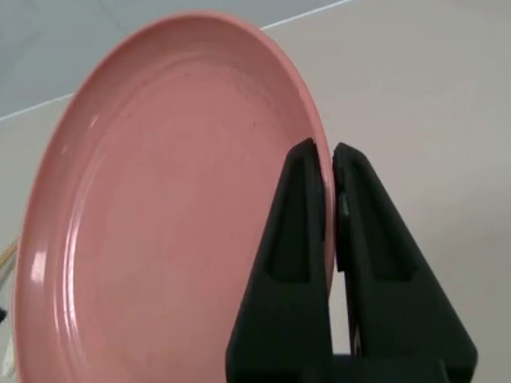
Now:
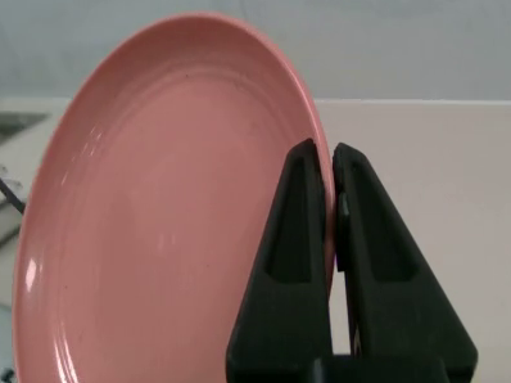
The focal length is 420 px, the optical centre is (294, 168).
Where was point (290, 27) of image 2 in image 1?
out of view
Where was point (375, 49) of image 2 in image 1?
out of view
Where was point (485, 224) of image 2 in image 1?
[401, 125]
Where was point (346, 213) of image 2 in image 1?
on the gripper
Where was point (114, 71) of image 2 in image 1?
moved
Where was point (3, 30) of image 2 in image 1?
out of view
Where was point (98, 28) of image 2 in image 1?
out of view
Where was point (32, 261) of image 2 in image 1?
moved
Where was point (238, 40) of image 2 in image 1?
moved
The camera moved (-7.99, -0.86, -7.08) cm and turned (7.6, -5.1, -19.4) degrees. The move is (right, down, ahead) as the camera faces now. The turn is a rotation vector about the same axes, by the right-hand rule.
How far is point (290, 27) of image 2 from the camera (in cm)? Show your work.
In image 1: out of view, so can't triangulate
Depth by eye ≈ 79.6 cm
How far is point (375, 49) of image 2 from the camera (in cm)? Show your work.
In image 1: out of view, so can't triangulate
Depth by eye ≈ 75.8 cm
